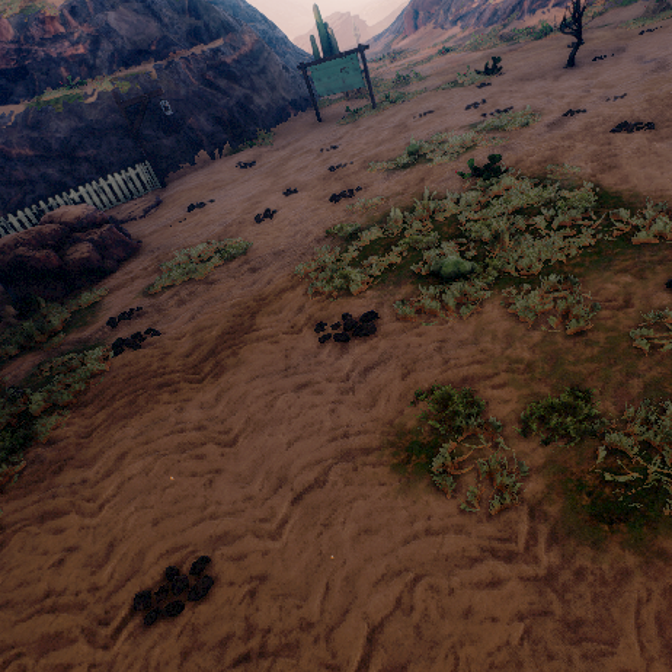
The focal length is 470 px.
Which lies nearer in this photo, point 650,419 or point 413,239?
point 650,419

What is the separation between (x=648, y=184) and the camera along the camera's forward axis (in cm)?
701

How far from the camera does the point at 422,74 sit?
24.7 m

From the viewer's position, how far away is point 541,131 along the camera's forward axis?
1057 cm

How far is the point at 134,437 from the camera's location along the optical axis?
5.40 m

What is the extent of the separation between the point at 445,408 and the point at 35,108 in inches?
844

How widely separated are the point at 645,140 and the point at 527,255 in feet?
14.5

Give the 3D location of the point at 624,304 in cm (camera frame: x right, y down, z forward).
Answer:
(309, -32, 479)

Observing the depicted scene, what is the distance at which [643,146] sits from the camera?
8114 mm

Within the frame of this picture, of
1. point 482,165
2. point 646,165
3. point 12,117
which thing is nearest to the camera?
point 646,165

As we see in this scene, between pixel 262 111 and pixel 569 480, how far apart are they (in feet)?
77.9

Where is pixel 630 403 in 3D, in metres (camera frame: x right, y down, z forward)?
(2.49, 0.57, 3.70)

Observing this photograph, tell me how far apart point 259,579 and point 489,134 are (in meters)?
11.5

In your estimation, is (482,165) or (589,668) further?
(482,165)

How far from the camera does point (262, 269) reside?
28.5 ft

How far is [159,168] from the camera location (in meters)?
19.2

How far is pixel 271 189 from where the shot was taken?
1339 cm

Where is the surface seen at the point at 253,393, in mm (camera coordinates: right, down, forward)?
(-946, 699, 5526)

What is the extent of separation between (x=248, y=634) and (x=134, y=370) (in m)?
4.54

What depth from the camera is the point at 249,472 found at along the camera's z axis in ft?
14.8

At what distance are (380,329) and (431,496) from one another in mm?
2708

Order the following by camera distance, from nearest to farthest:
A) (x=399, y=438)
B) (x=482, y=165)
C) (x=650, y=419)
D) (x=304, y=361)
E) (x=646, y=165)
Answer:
1. (x=650, y=419)
2. (x=399, y=438)
3. (x=304, y=361)
4. (x=646, y=165)
5. (x=482, y=165)

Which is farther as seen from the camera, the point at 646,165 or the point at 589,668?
the point at 646,165
